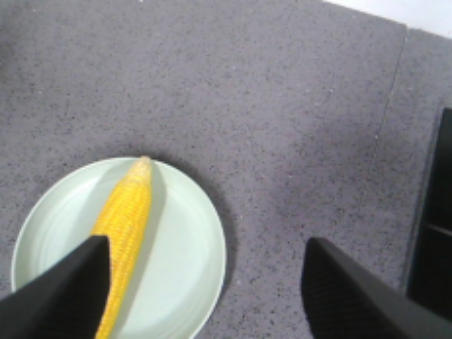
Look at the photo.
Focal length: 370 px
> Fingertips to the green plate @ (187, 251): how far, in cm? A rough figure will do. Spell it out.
Twenty-five centimetres
